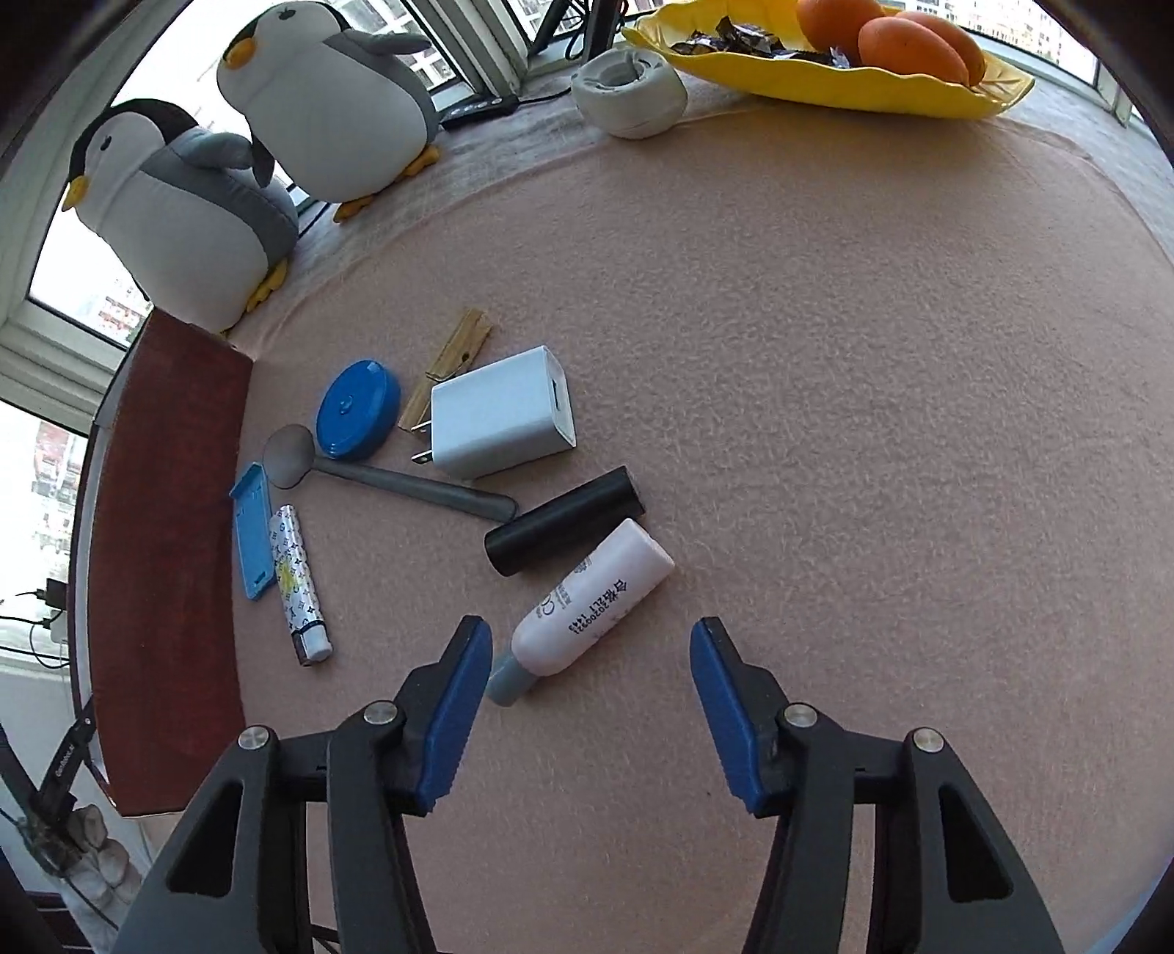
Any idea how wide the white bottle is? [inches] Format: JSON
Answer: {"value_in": 0.8}
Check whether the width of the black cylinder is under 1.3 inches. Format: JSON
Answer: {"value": true}
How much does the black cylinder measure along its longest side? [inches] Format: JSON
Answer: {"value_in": 2.0}
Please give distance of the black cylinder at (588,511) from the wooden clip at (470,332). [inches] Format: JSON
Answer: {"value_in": 3.8}
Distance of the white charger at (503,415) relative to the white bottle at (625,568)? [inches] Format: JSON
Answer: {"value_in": 2.5}
